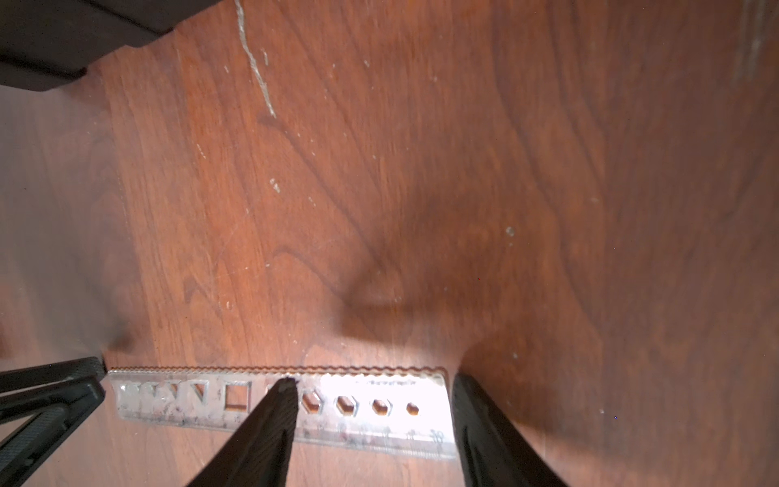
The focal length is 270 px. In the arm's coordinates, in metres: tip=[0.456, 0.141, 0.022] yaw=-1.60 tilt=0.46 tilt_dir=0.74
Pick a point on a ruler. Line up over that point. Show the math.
Ruler: pixel (377, 410)
Going straight down, the gripper lands at: (389, 377)
Gap right in the image ≈ -0.006 m
Gap up in the image ≈ -0.014 m
Image right, in the arm's axes = (cos(yaw), sin(yaw)) = (cos(-1.60), sin(-1.60)) = (-0.029, -1.000)
Image up, in the arm's axes = (-sin(yaw), cos(yaw)) = (1.000, -0.029)
Move = gap right × image right + gap up × image up = -0.006 × (-0.029, -1.000) + (-0.014) × (1.000, -0.029) = (-0.014, 0.006) m
Target = tip + move = (0.456, 0.141) + (-0.014, 0.006) = (0.442, 0.147) m
Distance to move = √((-0.014)² + 0.006²) = 0.015 m
Lined up before the move (within 0.02 m)? 0.015 < 0.02, so yes
